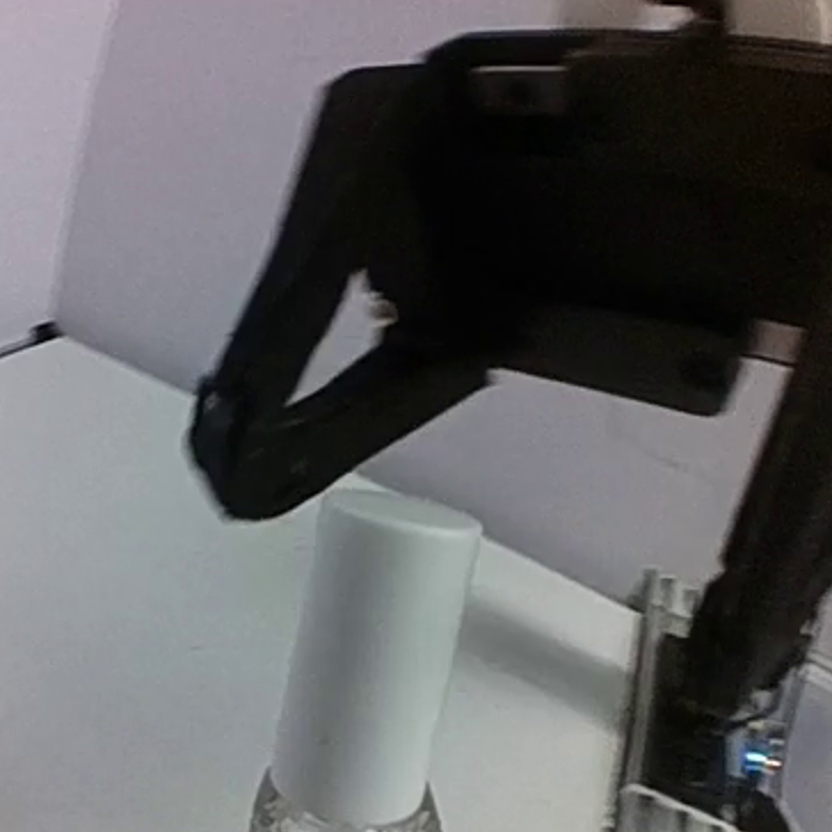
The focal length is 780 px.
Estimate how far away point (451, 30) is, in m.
0.61
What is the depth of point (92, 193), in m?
0.81
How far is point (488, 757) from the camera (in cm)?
51.0
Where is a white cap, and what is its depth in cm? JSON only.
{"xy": [394, 558], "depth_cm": 6.8}
